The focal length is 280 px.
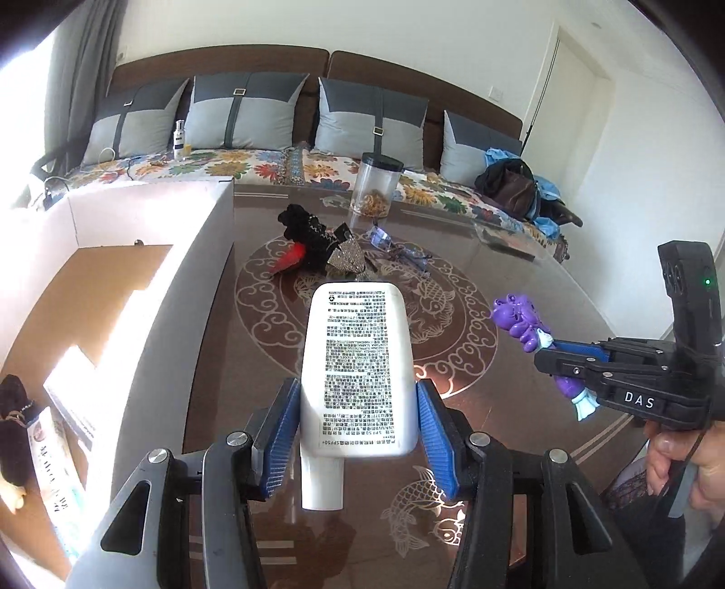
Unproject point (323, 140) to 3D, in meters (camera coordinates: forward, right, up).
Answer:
(1.096, -0.147, 0.794)

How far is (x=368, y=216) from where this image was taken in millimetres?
530

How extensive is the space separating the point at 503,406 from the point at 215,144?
134.0cm

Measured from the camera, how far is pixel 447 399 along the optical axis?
262 mm

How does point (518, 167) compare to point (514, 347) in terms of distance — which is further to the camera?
point (518, 167)

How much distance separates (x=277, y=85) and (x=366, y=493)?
1.423m

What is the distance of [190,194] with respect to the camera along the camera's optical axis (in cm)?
29.0

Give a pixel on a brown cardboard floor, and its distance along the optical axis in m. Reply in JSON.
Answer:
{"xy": [150, 254], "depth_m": 0.309}

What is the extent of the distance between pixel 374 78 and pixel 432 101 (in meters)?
0.344

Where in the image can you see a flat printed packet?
[55,458]

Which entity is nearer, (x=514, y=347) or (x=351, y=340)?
(x=351, y=340)

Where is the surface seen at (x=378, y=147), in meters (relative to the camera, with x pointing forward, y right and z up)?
(1.128, 0.105, 0.776)

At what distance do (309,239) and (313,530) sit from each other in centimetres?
31.3

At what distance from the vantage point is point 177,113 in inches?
35.43

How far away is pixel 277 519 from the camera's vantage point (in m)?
0.154

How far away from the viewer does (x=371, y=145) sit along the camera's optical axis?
44.00 inches

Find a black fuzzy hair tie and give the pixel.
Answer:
(304, 227)

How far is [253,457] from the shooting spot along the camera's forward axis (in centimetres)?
6.9

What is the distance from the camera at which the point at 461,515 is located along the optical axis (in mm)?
177

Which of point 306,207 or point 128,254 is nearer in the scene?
point 128,254
